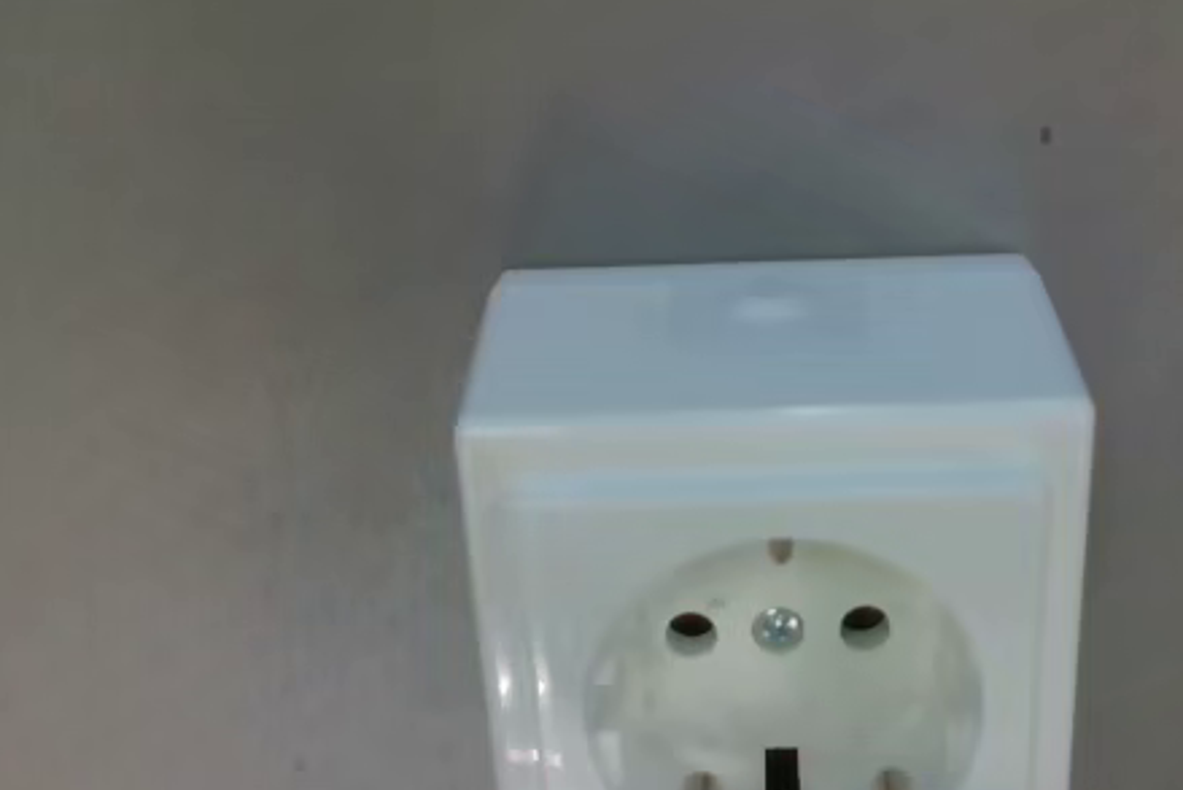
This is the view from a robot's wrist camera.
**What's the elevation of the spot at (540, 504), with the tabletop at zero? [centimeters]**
About 4.8 cm.

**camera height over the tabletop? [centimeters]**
About 18.9 cm.

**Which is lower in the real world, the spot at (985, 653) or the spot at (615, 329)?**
The spot at (615, 329).

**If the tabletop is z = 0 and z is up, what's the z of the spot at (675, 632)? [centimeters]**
About 3.5 cm.

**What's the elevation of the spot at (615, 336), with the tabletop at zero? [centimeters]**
About 2.5 cm.

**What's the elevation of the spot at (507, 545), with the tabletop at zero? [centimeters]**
About 4.8 cm.

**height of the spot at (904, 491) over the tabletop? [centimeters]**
About 4.9 cm.

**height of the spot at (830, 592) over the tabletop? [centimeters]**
About 3.5 cm.

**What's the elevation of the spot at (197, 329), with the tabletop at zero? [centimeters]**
About 0.0 cm.

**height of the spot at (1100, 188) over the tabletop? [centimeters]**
About 0.0 cm.

